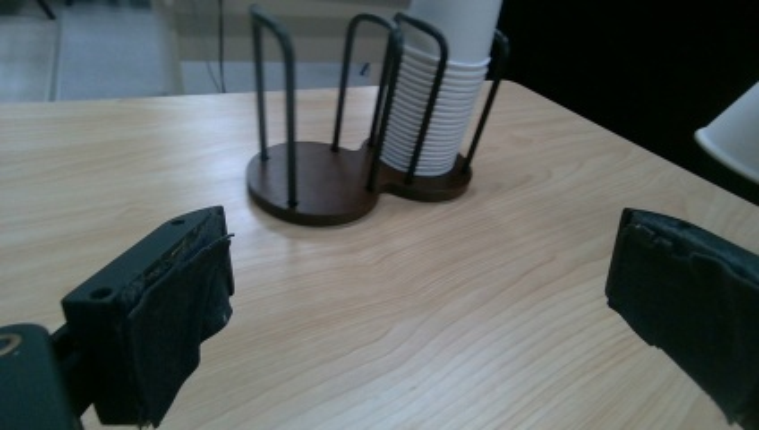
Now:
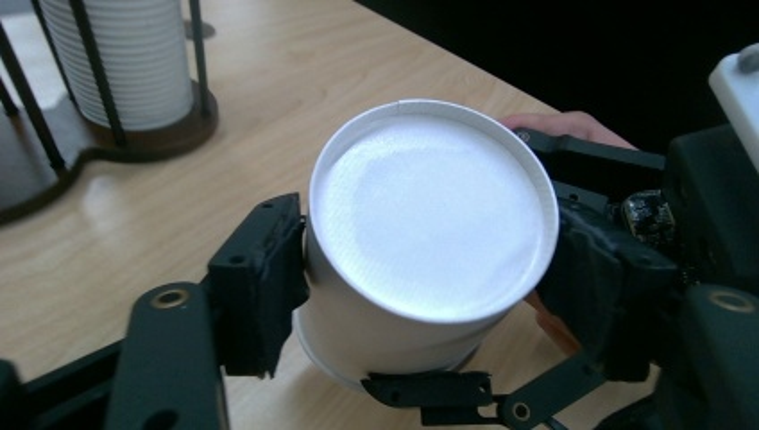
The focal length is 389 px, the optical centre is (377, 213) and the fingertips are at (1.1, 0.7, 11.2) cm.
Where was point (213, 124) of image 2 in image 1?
[470, 181]
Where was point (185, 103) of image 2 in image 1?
[453, 161]
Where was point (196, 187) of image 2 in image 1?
[461, 227]
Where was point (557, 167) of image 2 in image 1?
out of view
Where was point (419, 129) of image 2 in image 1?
out of view
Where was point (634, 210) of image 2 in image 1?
out of view
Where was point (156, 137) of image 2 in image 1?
[431, 182]
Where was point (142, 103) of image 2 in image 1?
[432, 155]
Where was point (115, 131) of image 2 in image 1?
[409, 174]
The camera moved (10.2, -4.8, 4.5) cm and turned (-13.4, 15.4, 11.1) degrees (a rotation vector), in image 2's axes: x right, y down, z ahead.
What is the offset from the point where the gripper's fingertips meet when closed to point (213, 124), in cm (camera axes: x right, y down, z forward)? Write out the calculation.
Match in image 1: (470, 181)
Lens distortion: small
Corrected for the turn = (470, 181) rotated by (13.4, -15.4, -11.1) degrees = (349, 80)
Parallax in x = 349 - 213 = 136 px
Pixels from centre = 349 - 377 = -28 px
Depth = (focal length * move right - pixels from centre * move ahead) / parallax = (389 * 10.2 - (-28) * 4.5) / 136 = (3967.8 - (-126)) / 136 = 4093.8 / 136 = 30.1 cm
Right of the camera = (x - centre x) * depth / focal length = (213 - 377) * 30.1 / 389 = -12.7 cm
Down from the camera = (y - centre y) * depth / focal length = (124 - 213) * 30.1 / 389 = -6.9 cm
Offset = (right, down, depth) - fingertips = (-12.7, -6.9, 30.1) - (1.1, 0.7, 11.2) = (-13.8, -7.6, 18.9) cm
If I closed now, would that point be between the fingertips? no
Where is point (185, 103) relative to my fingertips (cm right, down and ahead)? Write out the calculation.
Match in image 1: (453, 161)
Lens distortion: small
Corrected for the turn = (453, 161) rotated by (13.4, -15.4, -11.1) degrees = (328, 61)
Parallax in x = 328 - 185 = 143 px
Pixels from centre = 328 - 377 = -49 px
Depth = (focal length * move right - pixels from centre * move ahead) / parallax = (389 * 10.2 - (-49) * 4.5) / 143 = (3967.8 - (-220.5)) / 143 = 4188.3 / 143 = 29.3 cm
Right of the camera ~ -14.6 cm
Down from the camera ~ -8.4 cm
Offset = (right, down, depth) - fingertips = (-14.6, -8.4, 29.3) - (1.1, 0.7, 11.2) = (-15.7, -9.1, 18.1) cm
If I closed now, would that point be between the fingertips? no
